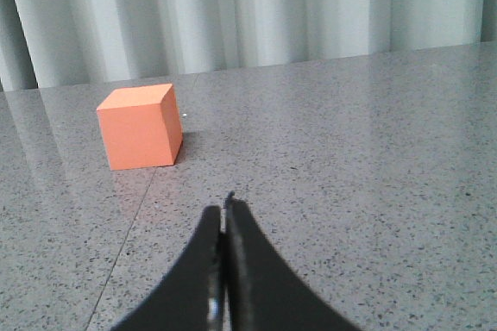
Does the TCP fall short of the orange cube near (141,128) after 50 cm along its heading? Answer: nope
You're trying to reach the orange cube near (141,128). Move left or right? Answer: left
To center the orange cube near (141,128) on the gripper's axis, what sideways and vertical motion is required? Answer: 7.4 cm to the left, then 7.1 cm down
